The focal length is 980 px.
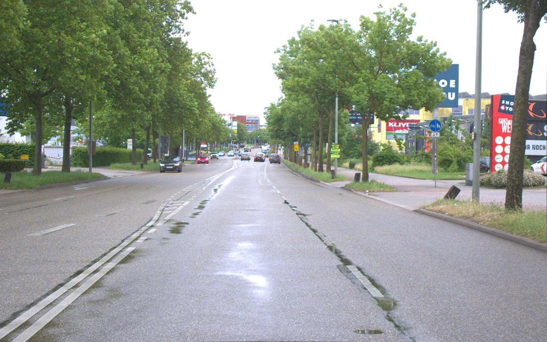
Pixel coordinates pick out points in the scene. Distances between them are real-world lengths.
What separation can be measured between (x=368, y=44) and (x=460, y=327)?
35908 mm

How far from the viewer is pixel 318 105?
75409mm

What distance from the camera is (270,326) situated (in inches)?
343

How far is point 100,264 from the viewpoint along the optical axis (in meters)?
13.4

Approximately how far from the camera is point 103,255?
1469 cm

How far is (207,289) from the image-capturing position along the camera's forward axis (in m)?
11.1

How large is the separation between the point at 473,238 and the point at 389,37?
2620 cm

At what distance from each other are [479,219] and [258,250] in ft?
24.9

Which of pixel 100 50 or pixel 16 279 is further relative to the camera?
pixel 100 50

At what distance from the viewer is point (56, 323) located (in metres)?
8.71

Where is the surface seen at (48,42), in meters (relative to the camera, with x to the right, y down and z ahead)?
(-9.39, -5.24, 41.06)

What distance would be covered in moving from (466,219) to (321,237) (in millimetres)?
5018

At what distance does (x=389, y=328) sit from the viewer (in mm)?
8699

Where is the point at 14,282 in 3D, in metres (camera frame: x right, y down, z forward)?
(-3.10, 1.38, 11.77)

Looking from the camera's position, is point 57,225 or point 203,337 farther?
point 57,225

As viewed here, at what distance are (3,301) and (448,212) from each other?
52.1ft

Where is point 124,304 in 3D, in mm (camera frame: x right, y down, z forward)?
(-1486, 1372, 9849)

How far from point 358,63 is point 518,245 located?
106 ft

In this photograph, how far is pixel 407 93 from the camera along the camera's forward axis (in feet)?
139

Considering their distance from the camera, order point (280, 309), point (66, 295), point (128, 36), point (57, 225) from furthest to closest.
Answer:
point (128, 36) → point (57, 225) → point (66, 295) → point (280, 309)

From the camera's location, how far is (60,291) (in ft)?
35.5

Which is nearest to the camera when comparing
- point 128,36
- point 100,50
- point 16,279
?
point 16,279
